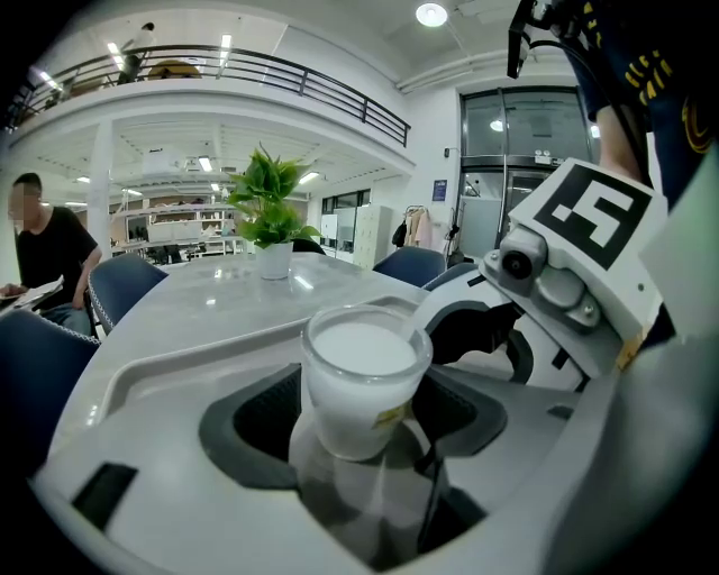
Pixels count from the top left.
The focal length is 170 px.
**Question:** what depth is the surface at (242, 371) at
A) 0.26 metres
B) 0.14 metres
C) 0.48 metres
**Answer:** B)

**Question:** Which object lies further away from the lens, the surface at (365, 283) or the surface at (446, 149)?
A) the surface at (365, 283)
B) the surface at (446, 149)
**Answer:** B)

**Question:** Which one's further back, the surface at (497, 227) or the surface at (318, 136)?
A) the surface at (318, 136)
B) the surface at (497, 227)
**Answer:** B)

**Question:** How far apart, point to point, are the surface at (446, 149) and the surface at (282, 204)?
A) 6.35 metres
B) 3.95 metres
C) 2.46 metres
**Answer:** B)

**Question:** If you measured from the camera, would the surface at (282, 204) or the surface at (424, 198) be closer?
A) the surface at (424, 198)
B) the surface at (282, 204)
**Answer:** B)

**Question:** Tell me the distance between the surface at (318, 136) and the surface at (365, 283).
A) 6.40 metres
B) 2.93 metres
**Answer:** B)

